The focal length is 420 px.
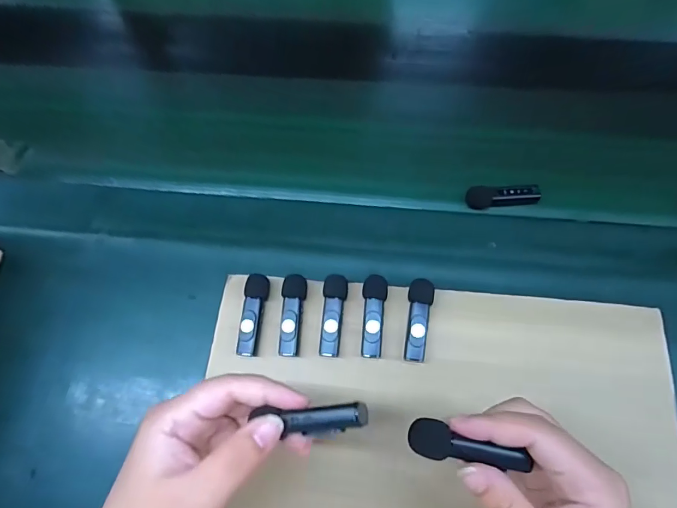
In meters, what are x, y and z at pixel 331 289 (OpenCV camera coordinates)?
(-0.005, 0.029, 0.334)

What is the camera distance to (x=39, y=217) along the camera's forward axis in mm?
380

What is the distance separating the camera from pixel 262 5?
0.727 m

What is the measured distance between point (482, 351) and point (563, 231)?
0.133 m

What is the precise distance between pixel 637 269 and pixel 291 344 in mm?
292

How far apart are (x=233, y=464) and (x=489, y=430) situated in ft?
0.427

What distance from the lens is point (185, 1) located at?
687 mm

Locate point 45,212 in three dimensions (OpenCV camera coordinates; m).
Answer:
(-0.264, -0.037, 0.383)

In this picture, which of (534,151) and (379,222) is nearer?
(379,222)

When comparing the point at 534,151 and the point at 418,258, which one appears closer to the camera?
the point at 418,258

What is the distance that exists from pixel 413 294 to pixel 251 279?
0.429 ft

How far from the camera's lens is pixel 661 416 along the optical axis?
294mm

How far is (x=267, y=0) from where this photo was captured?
721mm

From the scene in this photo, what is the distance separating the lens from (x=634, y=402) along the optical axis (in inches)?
11.72

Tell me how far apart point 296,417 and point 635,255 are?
1.029 ft

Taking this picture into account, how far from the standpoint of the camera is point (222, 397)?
0.222 metres

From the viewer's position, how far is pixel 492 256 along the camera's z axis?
35.5cm

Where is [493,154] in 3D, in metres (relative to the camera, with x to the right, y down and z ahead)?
(0.171, -0.109, 0.457)

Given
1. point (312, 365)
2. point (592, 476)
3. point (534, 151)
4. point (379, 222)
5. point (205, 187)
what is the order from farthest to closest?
point (534, 151), point (205, 187), point (379, 222), point (312, 365), point (592, 476)

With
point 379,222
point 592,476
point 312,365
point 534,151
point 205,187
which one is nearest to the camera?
point 592,476

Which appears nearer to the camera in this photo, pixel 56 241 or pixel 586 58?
pixel 56 241

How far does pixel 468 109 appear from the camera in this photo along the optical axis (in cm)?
48.9

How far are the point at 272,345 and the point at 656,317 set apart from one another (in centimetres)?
30.0
